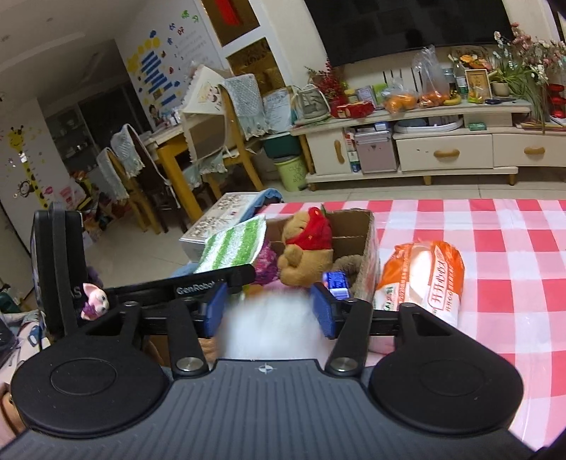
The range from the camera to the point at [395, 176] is 127.1 cm.
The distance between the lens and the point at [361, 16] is 105.2 cm.
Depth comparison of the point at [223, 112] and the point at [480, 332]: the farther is the point at [223, 112].
